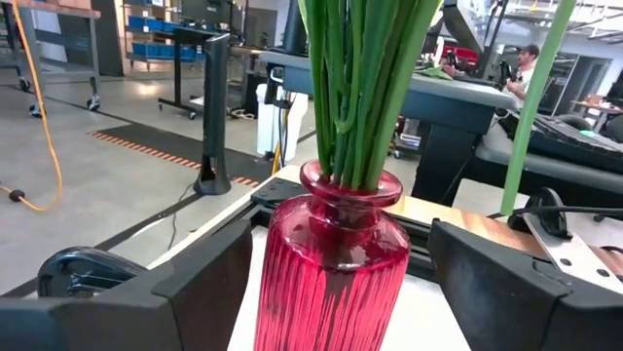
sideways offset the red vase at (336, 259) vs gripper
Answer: Left by 3 millimeters
